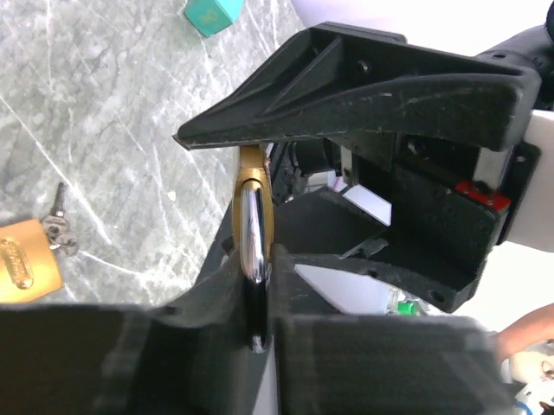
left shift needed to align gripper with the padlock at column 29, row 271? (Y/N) Y.
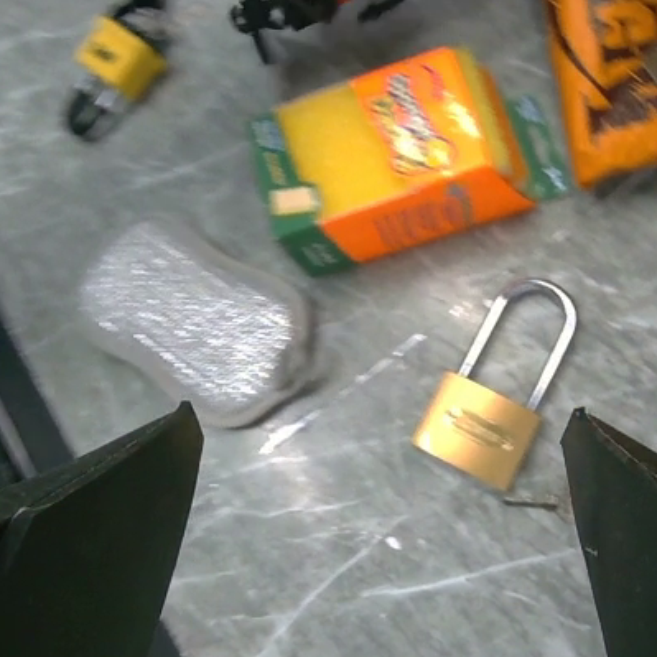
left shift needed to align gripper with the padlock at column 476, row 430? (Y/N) N.
